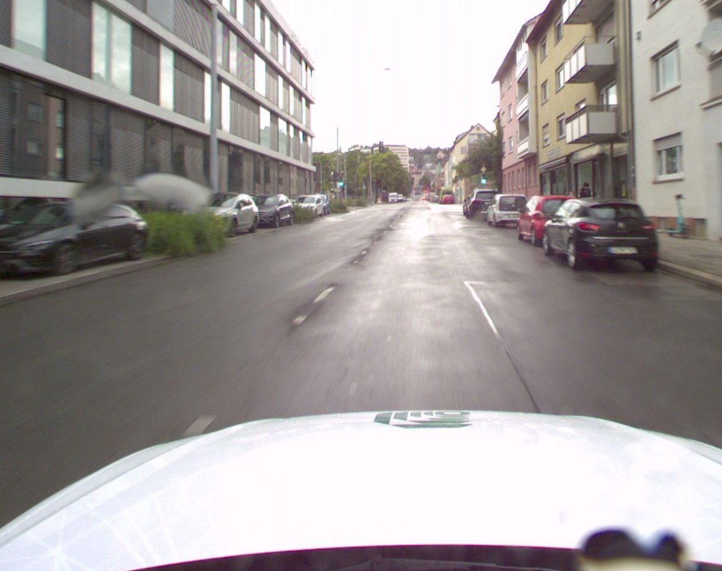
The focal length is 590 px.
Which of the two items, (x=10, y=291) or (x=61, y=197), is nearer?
(x=10, y=291)

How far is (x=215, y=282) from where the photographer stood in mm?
10754

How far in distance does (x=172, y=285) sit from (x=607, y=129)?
17.5 m

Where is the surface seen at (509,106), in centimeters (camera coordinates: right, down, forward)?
(1305, -1536, 4835)

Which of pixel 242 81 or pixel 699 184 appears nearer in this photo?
pixel 699 184

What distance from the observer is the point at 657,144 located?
1819cm

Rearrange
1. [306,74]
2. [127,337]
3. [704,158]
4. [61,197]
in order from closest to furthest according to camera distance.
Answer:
[127,337] < [704,158] < [61,197] < [306,74]

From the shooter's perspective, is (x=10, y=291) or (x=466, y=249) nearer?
(x=10, y=291)

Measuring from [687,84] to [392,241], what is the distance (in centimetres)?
991

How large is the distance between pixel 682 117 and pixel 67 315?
1626cm

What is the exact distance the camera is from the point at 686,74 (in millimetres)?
15458

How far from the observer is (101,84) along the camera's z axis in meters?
21.7

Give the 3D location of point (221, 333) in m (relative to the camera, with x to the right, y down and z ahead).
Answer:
(-1.52, 0.49, 6.88)

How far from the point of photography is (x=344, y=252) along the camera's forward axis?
1580 cm

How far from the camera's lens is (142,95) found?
81.5ft

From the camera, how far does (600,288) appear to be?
30.3 feet

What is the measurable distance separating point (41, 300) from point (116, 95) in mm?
15132

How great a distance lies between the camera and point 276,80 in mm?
46144

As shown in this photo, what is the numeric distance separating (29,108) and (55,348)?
14356mm

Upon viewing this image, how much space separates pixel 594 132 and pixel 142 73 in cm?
1881

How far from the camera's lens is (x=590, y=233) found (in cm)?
1118

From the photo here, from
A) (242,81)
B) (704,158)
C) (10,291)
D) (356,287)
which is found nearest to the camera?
(356,287)

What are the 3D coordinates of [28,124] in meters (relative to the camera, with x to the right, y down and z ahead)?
(-9.84, -4.82, 17.93)
